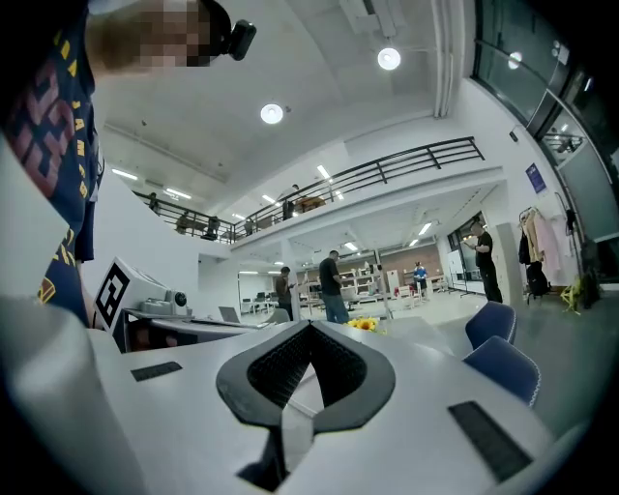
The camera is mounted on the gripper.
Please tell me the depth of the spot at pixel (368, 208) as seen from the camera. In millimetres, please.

2765 millimetres

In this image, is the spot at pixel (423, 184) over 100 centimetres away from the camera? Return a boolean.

true

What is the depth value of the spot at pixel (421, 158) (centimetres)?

251 centimetres

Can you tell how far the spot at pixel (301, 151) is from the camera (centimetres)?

388 centimetres

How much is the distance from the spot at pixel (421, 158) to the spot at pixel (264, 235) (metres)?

4.34 metres

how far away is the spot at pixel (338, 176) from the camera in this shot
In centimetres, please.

336 centimetres

